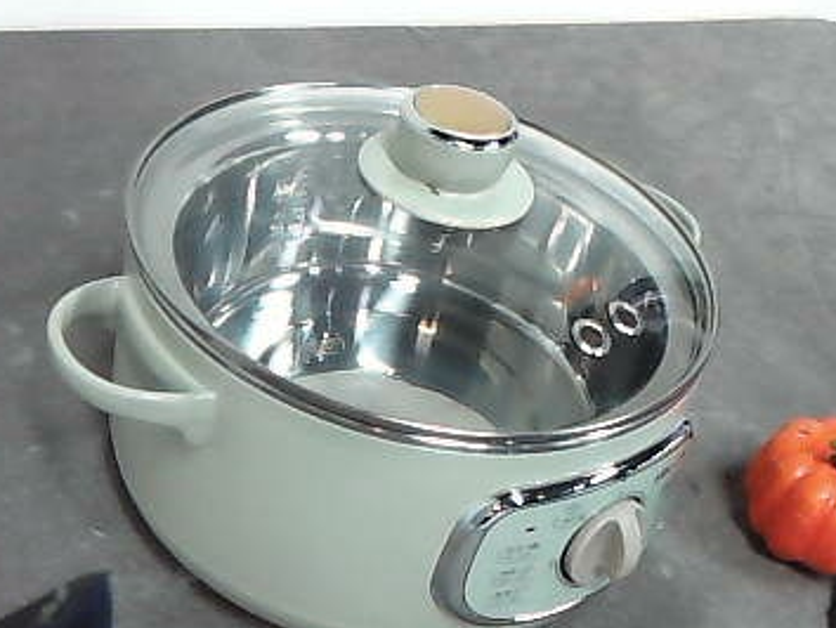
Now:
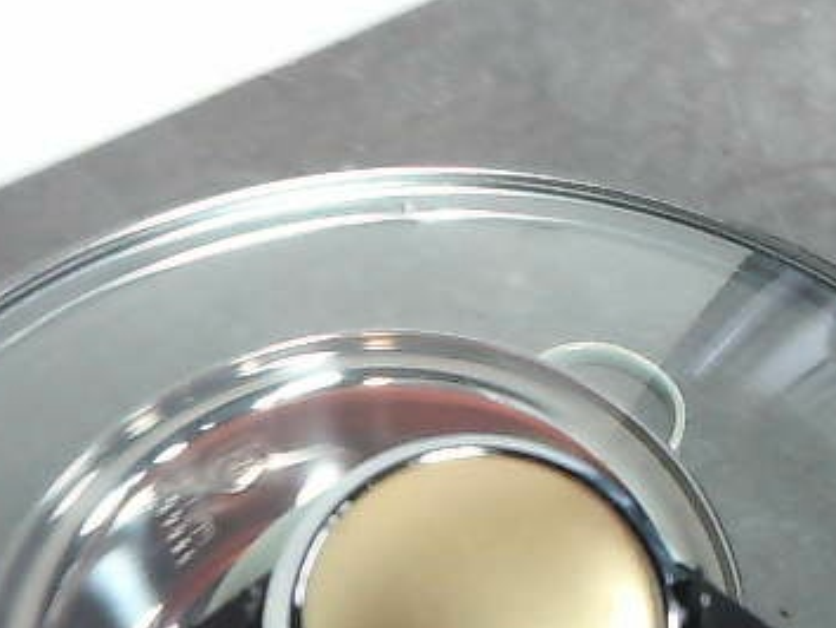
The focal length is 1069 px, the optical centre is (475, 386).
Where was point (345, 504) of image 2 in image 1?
moved
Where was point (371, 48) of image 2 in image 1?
[500, 38]
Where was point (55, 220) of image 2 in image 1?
[210, 62]
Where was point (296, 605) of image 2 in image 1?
moved
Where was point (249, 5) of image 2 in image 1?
out of view
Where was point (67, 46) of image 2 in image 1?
out of view
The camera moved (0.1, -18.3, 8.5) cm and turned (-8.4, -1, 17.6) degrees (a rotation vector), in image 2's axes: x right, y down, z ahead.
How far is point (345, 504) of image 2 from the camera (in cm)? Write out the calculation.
In image 1: it moved, so can't triangulate
Estimated depth ~ 11.1 cm
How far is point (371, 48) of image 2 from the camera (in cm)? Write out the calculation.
In image 1: (500, 38)
Lens distortion: small
With the camera's turn undone = (500, 38) rotated by (8.4, 1, -17.6) degrees = (383, -136)
Disparity in y = -136 - 48 = -184 px
Pixels from centre = -136 - 386 = -522 px
Depth = (focal length * move down - pixels from centre * move ahead) / disparity = (1069 * (-18.3) - (-522) * 8.5) / (-184) = (-19562.7 - (-4437)) / (-184) = -15125.7 / (-184) = 82.2 cm
